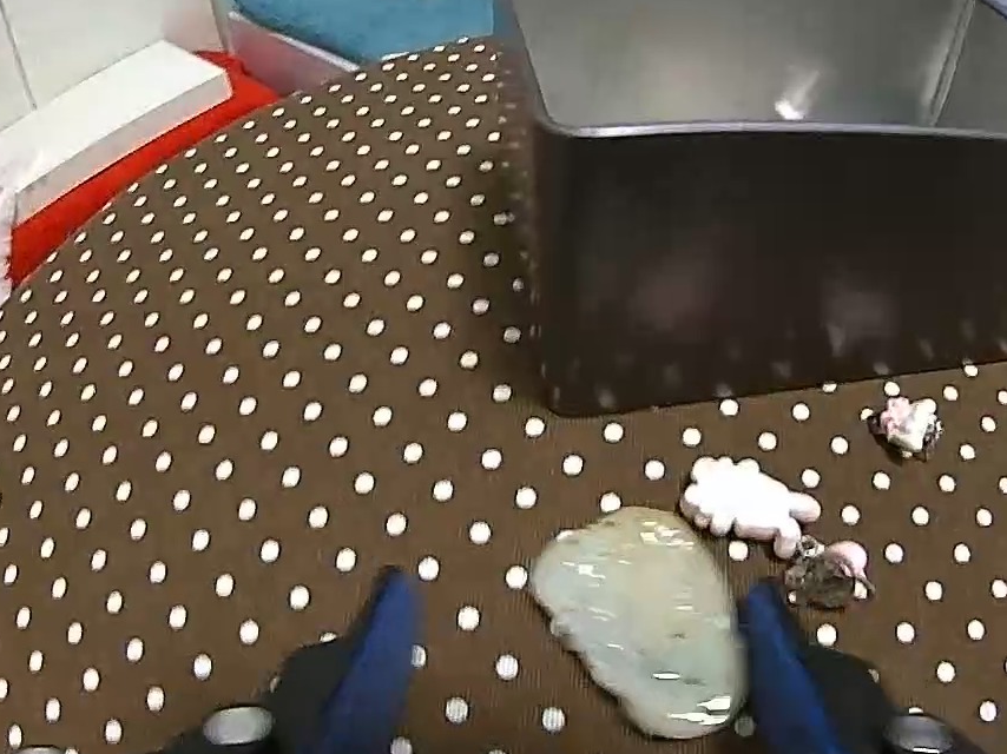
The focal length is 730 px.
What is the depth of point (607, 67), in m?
0.181
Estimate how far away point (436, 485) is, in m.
0.142
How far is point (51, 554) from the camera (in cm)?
12.6
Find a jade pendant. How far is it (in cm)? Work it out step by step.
Position in the image: (645, 636)
Opposite edges: (590, 675), (718, 565)
Size in pixels = sqrt((718 - 590)^2 + (675 - 565)^2) = 169 px
True size ≈ 3.0 cm
Distance from the camera = focal length * true size / size in pixels = 730 * 3.0 / 169 = 13.0 cm
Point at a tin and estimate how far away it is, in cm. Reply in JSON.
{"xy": [794, 265], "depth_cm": 12.7}
